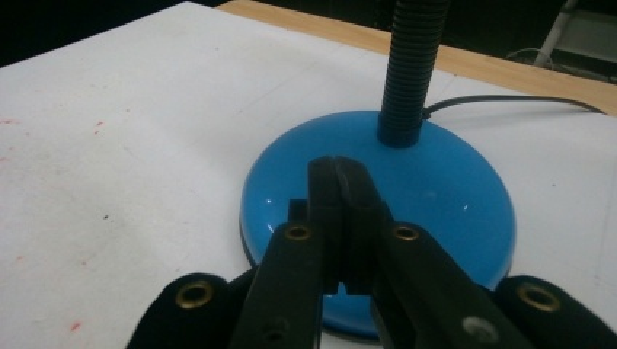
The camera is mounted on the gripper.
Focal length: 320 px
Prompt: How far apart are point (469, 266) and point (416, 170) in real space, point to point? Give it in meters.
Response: 0.056

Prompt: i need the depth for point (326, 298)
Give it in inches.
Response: 5.0

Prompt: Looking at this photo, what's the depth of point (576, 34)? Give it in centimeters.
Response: 116.1

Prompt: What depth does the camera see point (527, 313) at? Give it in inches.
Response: 2.1

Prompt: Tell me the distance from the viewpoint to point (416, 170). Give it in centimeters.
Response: 16.8

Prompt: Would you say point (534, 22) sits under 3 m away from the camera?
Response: Yes

